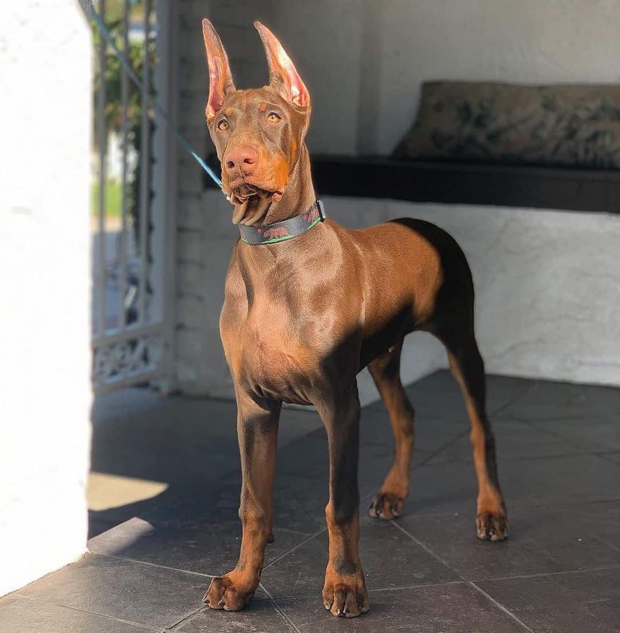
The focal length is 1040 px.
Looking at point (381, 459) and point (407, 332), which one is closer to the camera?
point (407, 332)

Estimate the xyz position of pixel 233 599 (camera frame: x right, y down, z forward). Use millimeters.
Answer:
(-191, 711, 2605)

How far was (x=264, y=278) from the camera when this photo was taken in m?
2.47

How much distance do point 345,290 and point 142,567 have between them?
3.38 feet

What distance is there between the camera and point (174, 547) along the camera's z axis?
308cm

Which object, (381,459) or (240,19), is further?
(240,19)

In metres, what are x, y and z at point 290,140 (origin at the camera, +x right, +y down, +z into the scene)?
(-0.04, -0.39, 2.31)

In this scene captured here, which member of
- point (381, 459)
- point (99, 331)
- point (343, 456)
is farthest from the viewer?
point (99, 331)

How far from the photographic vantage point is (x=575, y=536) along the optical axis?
324 centimetres

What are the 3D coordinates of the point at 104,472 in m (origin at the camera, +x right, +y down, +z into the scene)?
(-1.05, 0.79, 5.30)

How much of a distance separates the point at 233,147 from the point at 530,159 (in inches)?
166

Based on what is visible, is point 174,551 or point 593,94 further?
point 593,94

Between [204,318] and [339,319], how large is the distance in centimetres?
415

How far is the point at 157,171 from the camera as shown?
6.41 meters

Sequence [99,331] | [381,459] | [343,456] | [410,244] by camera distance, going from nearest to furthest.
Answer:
[343,456]
[410,244]
[381,459]
[99,331]

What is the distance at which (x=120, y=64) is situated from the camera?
6.63m

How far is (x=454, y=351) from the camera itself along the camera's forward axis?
317 cm

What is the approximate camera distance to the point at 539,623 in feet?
8.46

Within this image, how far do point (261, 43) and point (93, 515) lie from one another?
3194mm

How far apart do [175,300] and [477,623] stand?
4.32 meters

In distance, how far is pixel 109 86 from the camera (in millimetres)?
7477

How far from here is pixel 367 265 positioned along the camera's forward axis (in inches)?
105

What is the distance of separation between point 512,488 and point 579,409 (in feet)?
4.64
